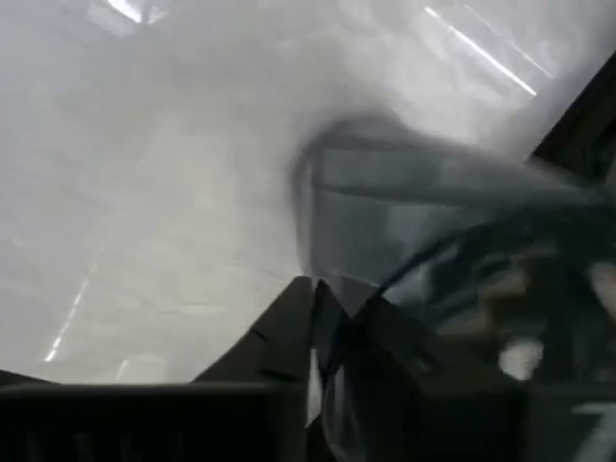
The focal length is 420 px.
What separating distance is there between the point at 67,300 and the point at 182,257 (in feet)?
0.208

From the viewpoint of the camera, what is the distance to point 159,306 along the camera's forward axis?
21.9 centimetres

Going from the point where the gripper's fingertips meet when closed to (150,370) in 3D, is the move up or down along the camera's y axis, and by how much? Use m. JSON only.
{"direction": "down", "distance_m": 0.064}

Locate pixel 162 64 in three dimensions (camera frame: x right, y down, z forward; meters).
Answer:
(-0.057, -0.065, 0.160)

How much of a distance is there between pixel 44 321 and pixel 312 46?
0.189 m

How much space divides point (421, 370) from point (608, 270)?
0.202 m

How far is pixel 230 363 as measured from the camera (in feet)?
0.209

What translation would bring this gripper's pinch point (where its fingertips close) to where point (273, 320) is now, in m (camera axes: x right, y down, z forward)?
(-0.014, -0.001, -0.030)

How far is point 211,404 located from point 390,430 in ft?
0.145

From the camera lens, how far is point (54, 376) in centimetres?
23.4

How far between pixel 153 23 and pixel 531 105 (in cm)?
16.8

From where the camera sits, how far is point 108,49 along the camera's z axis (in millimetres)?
154

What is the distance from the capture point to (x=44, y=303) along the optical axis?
206 millimetres

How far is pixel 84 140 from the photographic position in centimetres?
16.9

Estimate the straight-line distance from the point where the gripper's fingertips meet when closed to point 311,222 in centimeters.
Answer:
9.8

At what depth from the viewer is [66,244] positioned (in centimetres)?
19.1

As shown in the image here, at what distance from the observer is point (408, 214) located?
201 millimetres

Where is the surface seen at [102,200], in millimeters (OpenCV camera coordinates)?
(-93, -14, 185)

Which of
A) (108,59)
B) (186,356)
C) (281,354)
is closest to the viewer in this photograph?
(281,354)

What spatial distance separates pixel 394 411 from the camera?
66mm

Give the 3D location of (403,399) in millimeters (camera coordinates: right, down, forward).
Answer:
(14, 25, 62)

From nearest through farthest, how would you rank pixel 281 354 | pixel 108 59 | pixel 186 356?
pixel 281 354, pixel 108 59, pixel 186 356

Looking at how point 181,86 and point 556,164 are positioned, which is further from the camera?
point 556,164

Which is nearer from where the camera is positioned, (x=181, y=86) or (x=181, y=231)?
(x=181, y=86)

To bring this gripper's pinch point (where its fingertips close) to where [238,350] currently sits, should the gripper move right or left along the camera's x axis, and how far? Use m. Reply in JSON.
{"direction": "left", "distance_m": 0.019}

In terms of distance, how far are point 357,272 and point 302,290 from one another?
9.6 cm

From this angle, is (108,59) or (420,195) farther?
(420,195)
